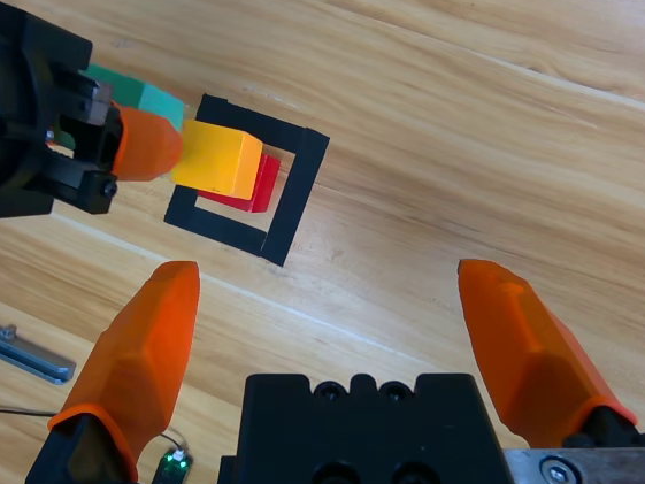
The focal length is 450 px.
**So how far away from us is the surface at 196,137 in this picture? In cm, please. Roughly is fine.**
26 cm

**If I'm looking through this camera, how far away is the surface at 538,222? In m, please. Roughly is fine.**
0.32 m

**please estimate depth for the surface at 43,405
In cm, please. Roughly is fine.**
38 cm

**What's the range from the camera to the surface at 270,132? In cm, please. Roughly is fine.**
34 cm

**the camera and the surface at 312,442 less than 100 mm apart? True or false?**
true

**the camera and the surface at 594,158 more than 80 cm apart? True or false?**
false

